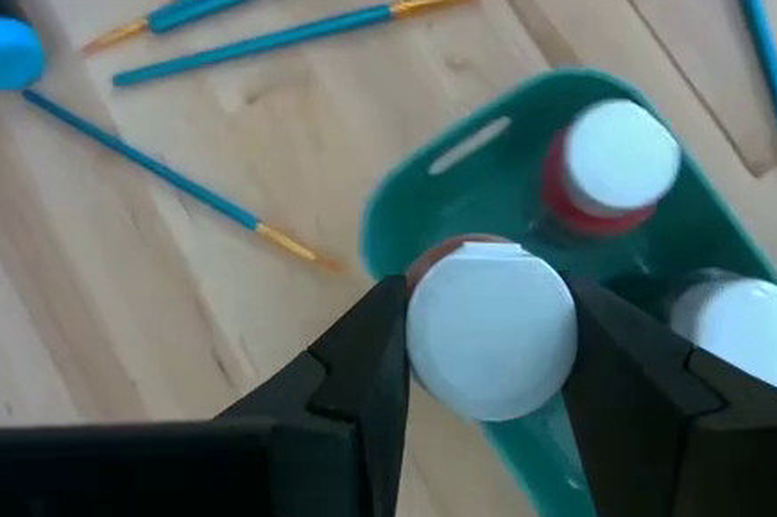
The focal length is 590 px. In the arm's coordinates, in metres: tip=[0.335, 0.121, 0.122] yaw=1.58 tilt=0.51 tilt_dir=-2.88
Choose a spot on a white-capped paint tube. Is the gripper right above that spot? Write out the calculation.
White-capped paint tube: pixel (493, 328)
Where the gripper would land: (496, 305)
Gap right in the picture ~ 0.000 m
Gap up in the picture ~ -0.003 m
Picture right, in the arm's axes = (cos(yaw), sin(yaw)) = (cos(1.58), sin(1.58)) = (-0.009, 1.000)
Picture up, in the arm's axes = (-sin(yaw), cos(yaw)) = (-1.000, -0.009)
Move = gap right * picture right + gap up * picture up = 0.000 * (-0.009, 1.000) + (-0.003) * (-1.000, -0.009) = (0.003, 0.000) m
Target = tip + move = (0.335, 0.121) + (0.003, 0.000) = (0.338, 0.121) m
Distance to move = sqrt(0.003**2 + 0.000**2) = 0.003 m
Lined up (within 0.02 m)? 0.003 < 0.02, so yes
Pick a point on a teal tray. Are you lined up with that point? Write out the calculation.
Teal tray: pixel (461, 158)
Where the gripper would land: (496, 305)
Gap right in the picture ~ -0.017 m
Gap up in the picture ~ 0.048 m
Picture right, in the arm's axes = (cos(yaw), sin(yaw)) = (cos(1.58), sin(1.58)) = (-0.009, 1.000)
Picture up, in the arm's axes = (-sin(yaw), cos(yaw)) = (-1.000, -0.009)
Move = gap right * picture right + gap up * picture up = -0.017 * (-0.009, 1.000) + 0.048 * (-1.000, -0.009) = (-0.048, -0.017) m
Target = tip + move = (0.335, 0.121) + (-0.048, -0.017) = (0.287, 0.104) m
Distance to move = sqrt((-0.048)**2 + (-0.017)**2) = 0.051 m
Lined up (within 0.02 m)? 0.051 >= 0.02, so no
